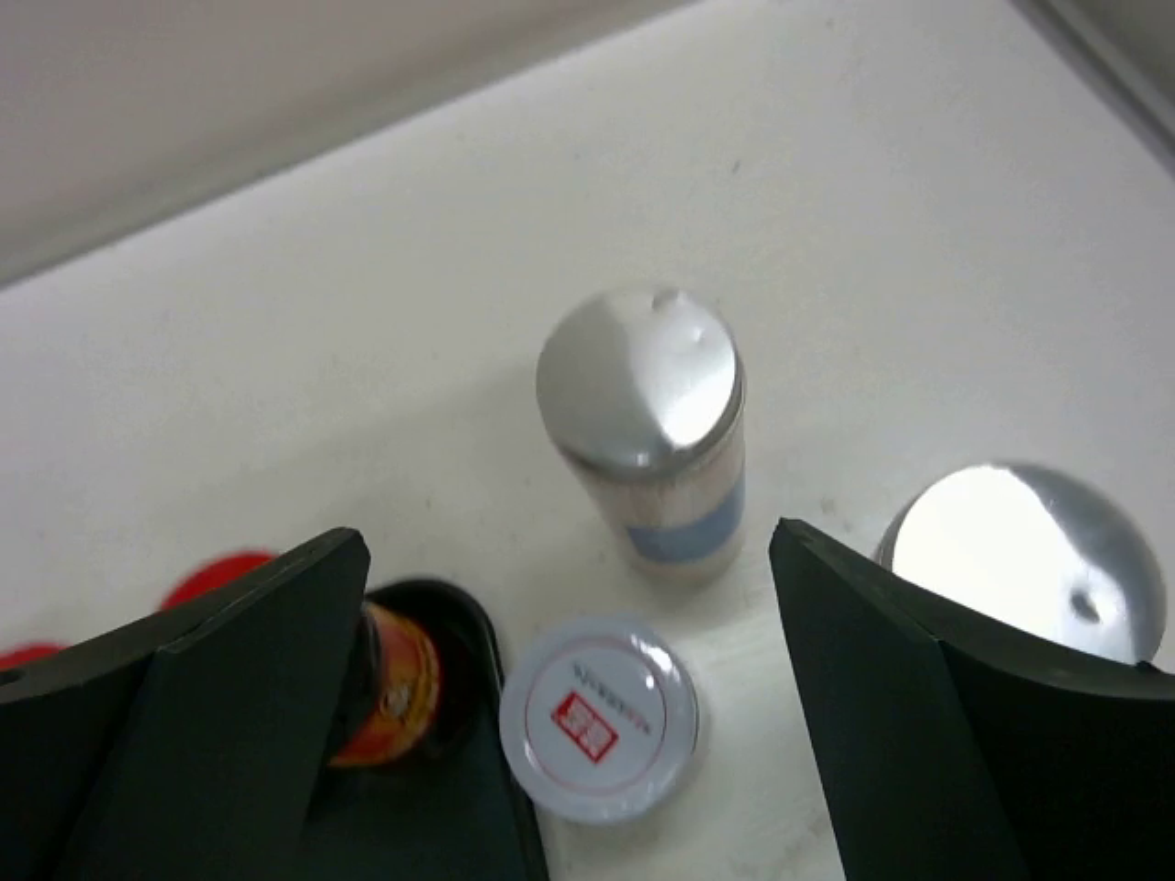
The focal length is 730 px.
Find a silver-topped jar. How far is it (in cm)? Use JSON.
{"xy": [637, 380], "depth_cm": 20.1}
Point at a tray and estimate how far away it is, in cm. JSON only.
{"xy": [450, 817], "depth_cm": 30.7}
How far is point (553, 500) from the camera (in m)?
0.354
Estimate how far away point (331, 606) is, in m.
0.130
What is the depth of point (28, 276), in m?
0.492
